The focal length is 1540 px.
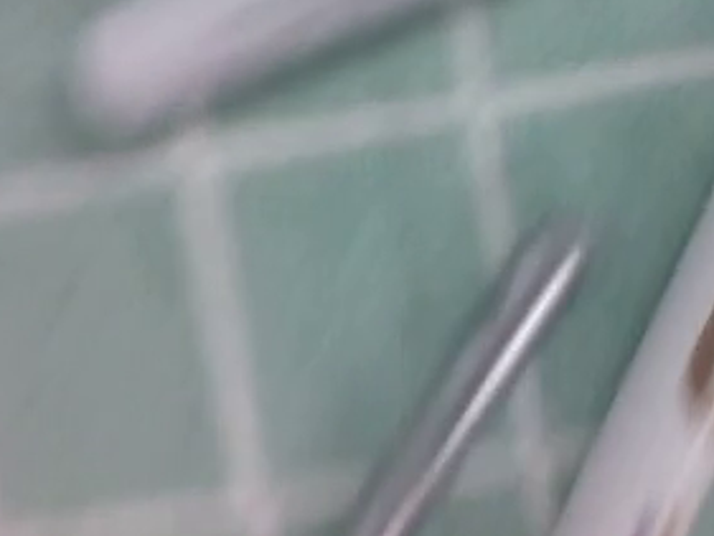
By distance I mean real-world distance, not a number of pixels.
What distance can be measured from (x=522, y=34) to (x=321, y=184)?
3.9 centimetres

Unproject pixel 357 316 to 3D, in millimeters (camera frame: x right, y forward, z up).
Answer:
(0, 232, -7)

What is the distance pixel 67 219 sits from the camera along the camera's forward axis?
0.804 ft

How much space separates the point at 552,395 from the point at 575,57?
4.9 centimetres

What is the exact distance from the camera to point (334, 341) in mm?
234

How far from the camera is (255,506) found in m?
0.240

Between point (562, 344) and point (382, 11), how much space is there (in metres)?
0.054

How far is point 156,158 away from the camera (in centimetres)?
24.0

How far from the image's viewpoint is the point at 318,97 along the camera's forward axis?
0.755 ft

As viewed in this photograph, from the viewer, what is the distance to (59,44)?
0.237m

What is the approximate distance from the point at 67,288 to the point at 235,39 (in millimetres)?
48

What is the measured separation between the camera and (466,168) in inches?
8.83

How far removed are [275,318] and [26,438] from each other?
0.147 ft

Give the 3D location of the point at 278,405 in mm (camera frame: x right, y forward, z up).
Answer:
(-12, 238, -21)

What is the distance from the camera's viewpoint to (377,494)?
9.08 inches

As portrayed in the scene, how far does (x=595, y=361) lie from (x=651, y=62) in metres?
0.044

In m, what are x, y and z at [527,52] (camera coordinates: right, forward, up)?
(0.024, 0.218, 0.031)

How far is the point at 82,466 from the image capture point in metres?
0.250
